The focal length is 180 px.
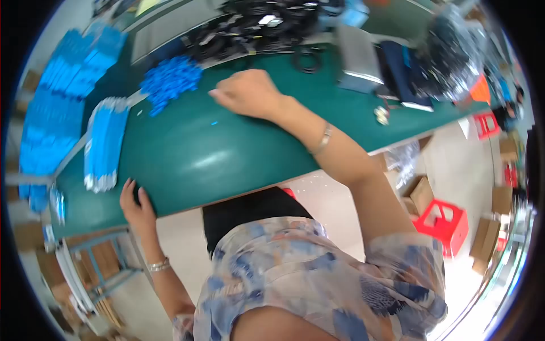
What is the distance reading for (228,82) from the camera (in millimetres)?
244

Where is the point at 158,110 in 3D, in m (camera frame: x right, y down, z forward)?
(-0.260, -0.135, 0.319)

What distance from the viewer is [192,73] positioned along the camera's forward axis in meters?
0.315

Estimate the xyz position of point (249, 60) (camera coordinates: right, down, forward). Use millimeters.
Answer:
(-52, -242, 333)

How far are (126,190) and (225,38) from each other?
0.379 m

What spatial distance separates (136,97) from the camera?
0.308 m

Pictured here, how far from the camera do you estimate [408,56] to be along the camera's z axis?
1.008ft

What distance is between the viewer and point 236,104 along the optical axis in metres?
0.259

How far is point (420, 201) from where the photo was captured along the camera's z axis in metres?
0.954

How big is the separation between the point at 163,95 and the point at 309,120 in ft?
1.051

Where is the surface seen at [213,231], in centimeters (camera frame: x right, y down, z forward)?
(-16.3, 16.9, 43.9)

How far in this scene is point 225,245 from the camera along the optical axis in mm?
404

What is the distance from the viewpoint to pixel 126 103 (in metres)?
0.309

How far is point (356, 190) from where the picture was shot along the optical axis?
11.58 inches
